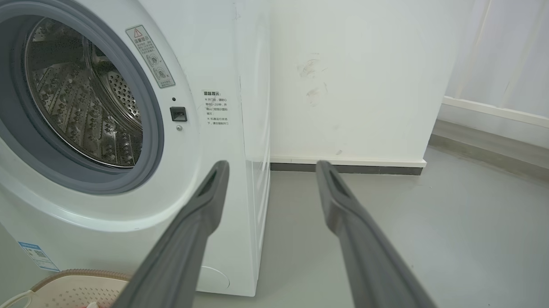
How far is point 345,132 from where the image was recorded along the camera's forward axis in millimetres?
953

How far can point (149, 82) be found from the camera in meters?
0.315

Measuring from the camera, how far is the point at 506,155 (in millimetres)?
1090

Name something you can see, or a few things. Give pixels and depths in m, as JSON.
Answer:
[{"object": "dark skirting", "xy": [347, 167], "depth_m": 1.029}, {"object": "white wall", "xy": [343, 85], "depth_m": 0.862}]

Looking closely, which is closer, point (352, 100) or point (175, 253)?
point (175, 253)

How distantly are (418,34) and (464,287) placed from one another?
0.793m

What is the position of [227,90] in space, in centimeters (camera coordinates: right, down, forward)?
(-6.1, -8.4, 29.1)

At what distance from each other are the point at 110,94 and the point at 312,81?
0.694 m

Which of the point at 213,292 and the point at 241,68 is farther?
the point at 213,292

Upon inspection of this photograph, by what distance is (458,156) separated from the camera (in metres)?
1.185

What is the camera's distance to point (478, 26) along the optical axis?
112.7 centimetres

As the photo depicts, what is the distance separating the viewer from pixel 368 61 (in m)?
0.817

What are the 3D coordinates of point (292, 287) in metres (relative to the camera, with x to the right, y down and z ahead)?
(0.047, 0.353, 0.586)

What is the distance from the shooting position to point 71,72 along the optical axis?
1.953 feet

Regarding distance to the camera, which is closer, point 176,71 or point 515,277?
point 176,71

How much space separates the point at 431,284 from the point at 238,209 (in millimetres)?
570

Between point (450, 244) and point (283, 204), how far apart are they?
556 millimetres

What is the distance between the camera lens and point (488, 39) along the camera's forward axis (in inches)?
44.10
